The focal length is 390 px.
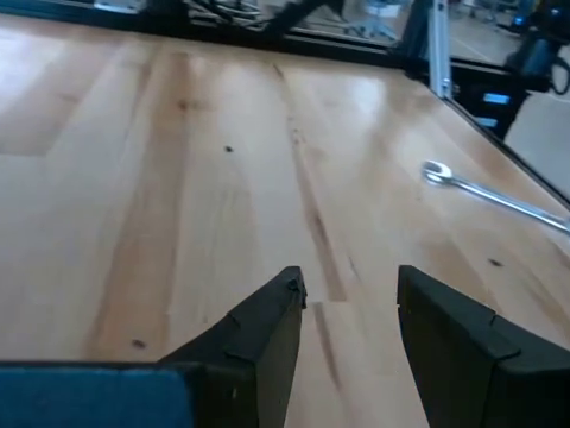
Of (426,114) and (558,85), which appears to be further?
(558,85)

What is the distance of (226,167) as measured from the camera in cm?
28.7

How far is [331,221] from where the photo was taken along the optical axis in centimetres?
25.3

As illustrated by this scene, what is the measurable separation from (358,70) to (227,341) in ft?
1.806

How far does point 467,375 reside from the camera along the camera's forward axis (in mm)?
64

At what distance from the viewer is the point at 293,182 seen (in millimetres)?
284

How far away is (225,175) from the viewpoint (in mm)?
278

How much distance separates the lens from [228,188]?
0.266 m

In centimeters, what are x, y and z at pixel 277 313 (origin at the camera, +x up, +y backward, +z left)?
(-1.9, -7.5, 0.1)

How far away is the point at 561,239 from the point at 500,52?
1.795 ft

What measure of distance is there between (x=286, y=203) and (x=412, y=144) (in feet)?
0.585

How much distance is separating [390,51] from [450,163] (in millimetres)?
316

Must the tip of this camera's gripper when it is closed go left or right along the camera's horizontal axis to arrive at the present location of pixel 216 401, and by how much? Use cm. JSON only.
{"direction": "left", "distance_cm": 2.7}

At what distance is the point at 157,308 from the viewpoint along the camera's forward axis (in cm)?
18.0

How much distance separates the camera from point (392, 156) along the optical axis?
0.345m

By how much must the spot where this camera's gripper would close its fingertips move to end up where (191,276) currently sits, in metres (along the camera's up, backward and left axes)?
(-0.011, -0.091, 0.067)

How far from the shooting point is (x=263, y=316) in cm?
7.4

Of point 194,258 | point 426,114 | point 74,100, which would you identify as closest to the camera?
point 194,258

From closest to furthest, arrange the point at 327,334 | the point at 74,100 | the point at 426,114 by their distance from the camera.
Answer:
the point at 327,334 → the point at 74,100 → the point at 426,114

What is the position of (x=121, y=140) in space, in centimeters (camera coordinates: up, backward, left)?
(5.4, -29.4, 11.9)

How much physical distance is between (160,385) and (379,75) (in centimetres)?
58.1

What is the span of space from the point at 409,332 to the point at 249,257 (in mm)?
133

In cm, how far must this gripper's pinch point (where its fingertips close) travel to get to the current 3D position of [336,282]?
10.3

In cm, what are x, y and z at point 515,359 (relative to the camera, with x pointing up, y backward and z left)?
(-2.2, -5.5, -3.5)

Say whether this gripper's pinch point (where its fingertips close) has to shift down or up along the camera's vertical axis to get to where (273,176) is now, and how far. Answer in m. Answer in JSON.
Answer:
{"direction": "up", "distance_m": 0.048}

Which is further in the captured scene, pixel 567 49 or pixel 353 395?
pixel 567 49

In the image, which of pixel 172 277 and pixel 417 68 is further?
pixel 417 68
